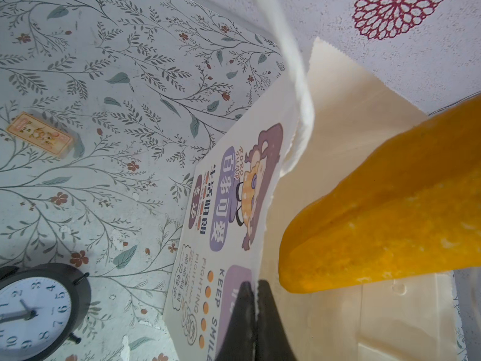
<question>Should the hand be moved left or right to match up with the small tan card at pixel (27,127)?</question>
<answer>Left</answer>
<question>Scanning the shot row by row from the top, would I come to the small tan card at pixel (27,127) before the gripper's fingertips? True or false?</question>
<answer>True</answer>
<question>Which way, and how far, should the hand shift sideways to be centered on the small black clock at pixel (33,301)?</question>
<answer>Left by 23.3 cm</answer>
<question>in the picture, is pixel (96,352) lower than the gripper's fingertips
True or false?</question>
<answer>True</answer>
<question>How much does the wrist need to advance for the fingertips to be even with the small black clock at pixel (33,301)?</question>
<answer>7.9 cm</answer>
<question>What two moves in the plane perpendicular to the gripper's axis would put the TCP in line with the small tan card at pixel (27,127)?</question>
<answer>Left by 28.1 cm and up by 2.3 cm</answer>
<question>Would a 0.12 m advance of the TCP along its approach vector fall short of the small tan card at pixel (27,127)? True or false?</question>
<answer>True</answer>
